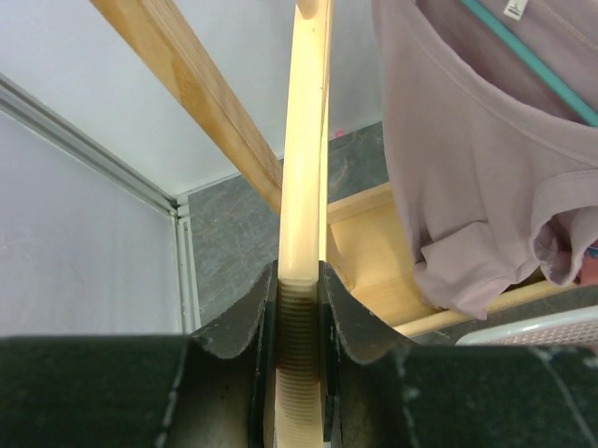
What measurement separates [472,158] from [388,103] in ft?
0.314

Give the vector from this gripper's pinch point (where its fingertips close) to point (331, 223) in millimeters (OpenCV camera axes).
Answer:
(49, -22, 499)

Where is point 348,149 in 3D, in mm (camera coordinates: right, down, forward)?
(86, -146, 707)

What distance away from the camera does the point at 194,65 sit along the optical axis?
181mm

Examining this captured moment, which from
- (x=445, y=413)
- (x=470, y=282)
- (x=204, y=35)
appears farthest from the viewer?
(x=204, y=35)

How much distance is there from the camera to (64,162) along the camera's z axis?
57.3cm

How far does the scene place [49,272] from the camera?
0.488 m

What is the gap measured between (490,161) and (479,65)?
8.9 cm

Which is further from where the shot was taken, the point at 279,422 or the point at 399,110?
the point at 399,110

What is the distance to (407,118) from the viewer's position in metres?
0.354

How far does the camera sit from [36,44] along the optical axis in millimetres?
464

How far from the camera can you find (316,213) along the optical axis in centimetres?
12.6

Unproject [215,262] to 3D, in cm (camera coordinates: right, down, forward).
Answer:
(-17.0, 7.2, 70.1)

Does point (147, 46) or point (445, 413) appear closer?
point (445, 413)

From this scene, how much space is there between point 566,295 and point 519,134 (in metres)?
0.354

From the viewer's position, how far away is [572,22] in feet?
0.698

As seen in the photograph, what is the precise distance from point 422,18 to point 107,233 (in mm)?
573

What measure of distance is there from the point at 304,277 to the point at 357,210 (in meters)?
0.520

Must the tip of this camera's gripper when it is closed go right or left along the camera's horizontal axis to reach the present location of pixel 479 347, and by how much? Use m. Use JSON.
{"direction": "right", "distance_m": 0.018}

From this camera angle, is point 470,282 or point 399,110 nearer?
point 399,110

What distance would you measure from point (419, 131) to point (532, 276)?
0.954ft

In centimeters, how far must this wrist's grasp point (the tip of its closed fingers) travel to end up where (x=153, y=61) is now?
11.6

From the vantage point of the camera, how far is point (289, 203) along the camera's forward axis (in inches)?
4.93

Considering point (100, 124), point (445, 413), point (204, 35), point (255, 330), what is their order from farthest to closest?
1. point (100, 124)
2. point (204, 35)
3. point (255, 330)
4. point (445, 413)

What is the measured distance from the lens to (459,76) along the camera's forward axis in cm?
27.4

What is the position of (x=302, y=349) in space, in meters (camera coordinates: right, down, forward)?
(-0.001, 0.040, 0.117)

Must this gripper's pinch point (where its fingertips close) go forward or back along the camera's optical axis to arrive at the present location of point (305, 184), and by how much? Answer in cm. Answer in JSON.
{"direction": "back", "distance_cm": 2.3}
